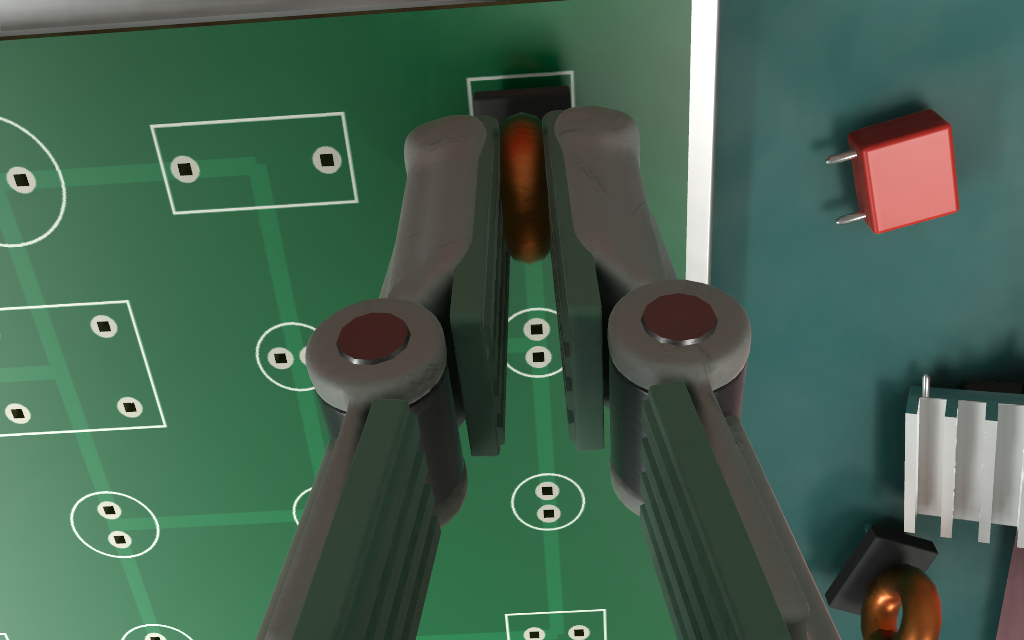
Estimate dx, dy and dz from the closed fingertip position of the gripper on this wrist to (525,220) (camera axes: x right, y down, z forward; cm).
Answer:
(0.0, -0.3, -0.1)

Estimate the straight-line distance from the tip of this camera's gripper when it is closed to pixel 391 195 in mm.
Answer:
38

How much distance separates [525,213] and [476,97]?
25mm

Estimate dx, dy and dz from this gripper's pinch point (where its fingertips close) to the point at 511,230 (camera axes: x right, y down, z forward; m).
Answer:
(-0.002, -0.001, 0.001)

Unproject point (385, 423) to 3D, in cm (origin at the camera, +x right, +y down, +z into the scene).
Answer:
(-1.2, 1.0, 9.5)

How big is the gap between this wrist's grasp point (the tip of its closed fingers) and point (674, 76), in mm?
41

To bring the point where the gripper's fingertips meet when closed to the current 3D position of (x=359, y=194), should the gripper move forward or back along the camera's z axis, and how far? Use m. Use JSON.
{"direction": "forward", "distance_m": 0.029}

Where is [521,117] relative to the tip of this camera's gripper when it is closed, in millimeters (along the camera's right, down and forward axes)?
(-1, -18, 3)

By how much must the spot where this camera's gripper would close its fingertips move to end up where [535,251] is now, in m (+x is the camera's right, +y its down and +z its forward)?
(0.001, 0.001, 0.004)

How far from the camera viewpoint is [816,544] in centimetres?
21.8

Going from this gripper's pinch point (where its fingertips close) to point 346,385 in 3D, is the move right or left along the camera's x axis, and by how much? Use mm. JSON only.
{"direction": "left", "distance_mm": 19}

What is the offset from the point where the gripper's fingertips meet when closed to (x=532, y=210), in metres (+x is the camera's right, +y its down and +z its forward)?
(0.001, -0.004, -0.001)

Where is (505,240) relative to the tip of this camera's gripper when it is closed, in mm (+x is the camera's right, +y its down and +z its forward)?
(-3, 0, 4)

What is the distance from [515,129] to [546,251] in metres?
0.02

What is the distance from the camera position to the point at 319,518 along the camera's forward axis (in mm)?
87

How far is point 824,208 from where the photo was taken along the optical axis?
17.8 cm

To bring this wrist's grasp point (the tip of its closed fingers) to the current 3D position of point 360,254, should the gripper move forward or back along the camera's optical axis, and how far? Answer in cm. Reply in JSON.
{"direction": "forward", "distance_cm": 3.5}

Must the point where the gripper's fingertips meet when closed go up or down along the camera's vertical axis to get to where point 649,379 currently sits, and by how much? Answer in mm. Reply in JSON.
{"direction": "down", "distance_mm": 17}

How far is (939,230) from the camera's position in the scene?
180 mm
